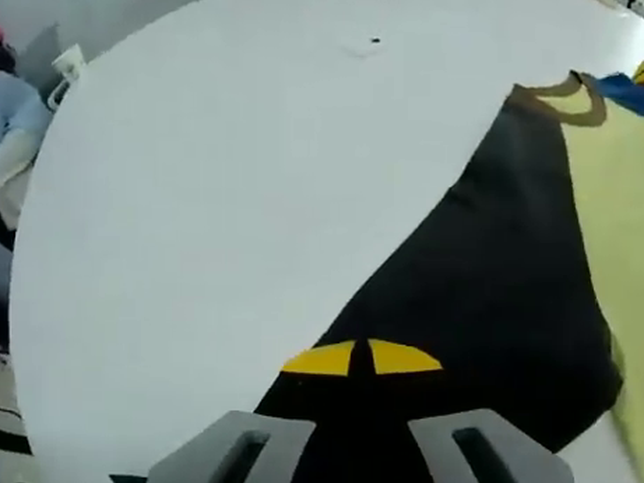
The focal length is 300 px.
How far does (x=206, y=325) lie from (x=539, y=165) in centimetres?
21.8

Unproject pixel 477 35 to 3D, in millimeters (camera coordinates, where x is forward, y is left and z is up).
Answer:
(249, -177, 239)

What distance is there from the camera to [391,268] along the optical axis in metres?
0.137

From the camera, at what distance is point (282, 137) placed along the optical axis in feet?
0.651

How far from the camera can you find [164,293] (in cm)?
15.5

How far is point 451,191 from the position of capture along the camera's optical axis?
0.503 ft

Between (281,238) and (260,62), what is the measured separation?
211mm

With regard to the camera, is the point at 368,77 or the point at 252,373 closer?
the point at 252,373

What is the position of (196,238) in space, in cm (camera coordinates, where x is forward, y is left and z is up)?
(17.0, 7.7, 0.1)

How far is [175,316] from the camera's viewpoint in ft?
0.486

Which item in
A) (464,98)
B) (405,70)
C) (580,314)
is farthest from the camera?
(405,70)

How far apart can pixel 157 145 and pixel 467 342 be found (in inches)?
10.41

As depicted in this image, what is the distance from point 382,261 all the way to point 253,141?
126mm

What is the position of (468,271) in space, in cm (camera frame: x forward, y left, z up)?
(12.4, -6.7, -1.5)

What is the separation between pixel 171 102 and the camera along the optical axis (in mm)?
253

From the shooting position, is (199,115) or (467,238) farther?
(199,115)

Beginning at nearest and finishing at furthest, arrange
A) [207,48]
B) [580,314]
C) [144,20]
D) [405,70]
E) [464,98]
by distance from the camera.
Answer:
[580,314] < [464,98] < [405,70] < [207,48] < [144,20]

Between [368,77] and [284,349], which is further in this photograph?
[368,77]

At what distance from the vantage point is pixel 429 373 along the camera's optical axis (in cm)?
8.0

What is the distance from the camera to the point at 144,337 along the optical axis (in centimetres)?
14.4

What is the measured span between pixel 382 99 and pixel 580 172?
0.523 feet

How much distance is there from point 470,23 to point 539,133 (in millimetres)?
234

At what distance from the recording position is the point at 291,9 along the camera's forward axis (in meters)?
0.341
